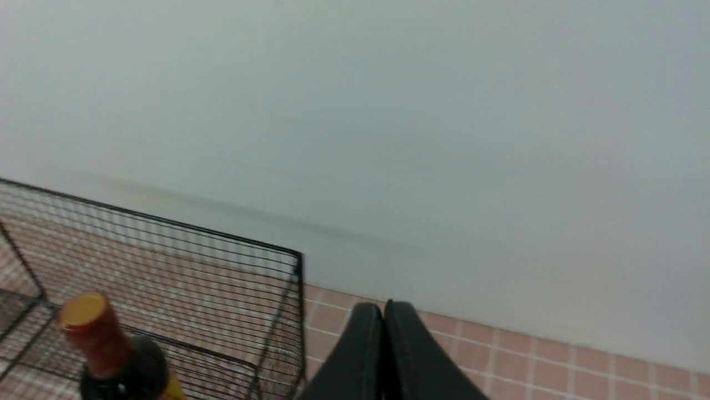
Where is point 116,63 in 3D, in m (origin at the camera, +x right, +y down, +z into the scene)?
(-0.261, -0.153, 0.530)

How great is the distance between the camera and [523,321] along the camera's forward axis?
65.2 cm

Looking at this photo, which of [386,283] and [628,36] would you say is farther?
[386,283]

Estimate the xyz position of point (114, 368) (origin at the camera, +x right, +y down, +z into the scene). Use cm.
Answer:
(-17.5, 11.1, 35.2)

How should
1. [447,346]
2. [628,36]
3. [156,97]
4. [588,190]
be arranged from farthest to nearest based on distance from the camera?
[447,346], [156,97], [588,190], [628,36]

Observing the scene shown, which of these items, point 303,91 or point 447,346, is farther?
point 447,346

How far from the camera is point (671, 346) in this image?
1.993 ft

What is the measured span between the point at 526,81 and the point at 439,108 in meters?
0.079

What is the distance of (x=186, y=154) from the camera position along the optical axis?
602mm

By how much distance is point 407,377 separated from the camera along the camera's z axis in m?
0.082

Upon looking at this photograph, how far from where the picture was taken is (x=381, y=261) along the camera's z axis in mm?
648

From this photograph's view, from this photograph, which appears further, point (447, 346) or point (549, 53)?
point (447, 346)

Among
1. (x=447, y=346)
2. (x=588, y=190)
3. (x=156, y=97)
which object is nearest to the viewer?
(x=588, y=190)

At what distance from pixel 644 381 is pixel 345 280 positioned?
0.397 m

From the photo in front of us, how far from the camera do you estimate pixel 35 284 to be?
0.709 metres

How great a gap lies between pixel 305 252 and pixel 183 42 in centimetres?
30.7

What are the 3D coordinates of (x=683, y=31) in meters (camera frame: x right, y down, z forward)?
(0.224, -0.125, 0.355)

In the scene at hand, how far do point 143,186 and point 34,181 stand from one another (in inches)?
8.16

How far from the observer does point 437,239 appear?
587 millimetres

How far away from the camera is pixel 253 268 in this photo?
0.734m

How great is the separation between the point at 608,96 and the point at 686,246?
0.639 feet

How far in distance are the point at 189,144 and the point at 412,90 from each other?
0.930ft

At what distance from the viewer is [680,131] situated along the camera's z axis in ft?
1.348
